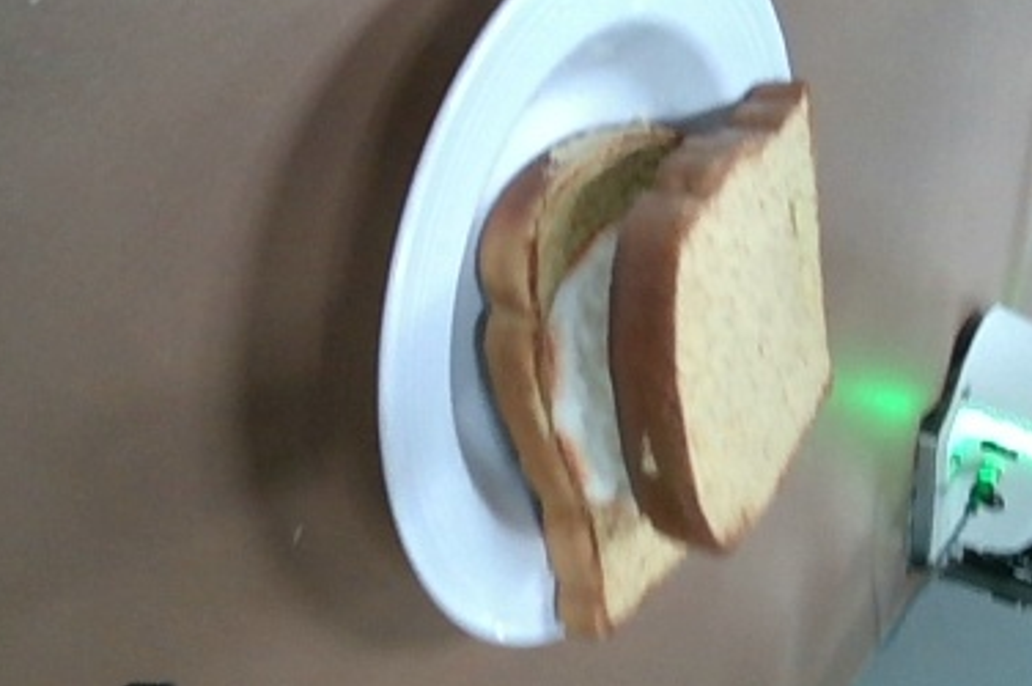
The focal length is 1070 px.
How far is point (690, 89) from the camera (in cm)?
34.3
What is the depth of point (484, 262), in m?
0.299
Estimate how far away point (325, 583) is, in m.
0.289
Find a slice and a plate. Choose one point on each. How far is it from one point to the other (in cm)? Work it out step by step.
Slice: pixel (714, 297), depth: about 28.1 cm
Plate: pixel (643, 17), depth: about 30.0 cm
Difference across the image: about 8.2 cm
Depth difference = 30.0 - 28.1 = 1.9 cm
Straight-line distance = sqrt(difference across the image^2 + depth difference^2) = sqrt(8.2^2 + 1.9^2) = 8.4 cm
